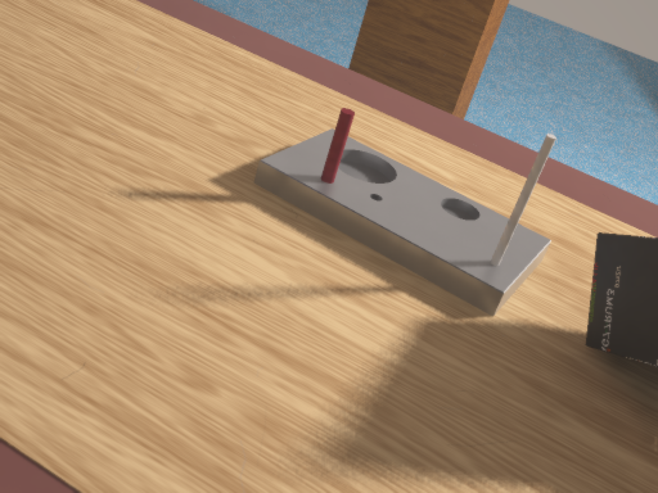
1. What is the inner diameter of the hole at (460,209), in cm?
2
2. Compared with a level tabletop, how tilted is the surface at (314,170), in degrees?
1
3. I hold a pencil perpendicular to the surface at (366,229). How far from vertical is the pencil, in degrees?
90
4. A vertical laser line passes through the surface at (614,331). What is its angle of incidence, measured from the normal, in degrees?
90
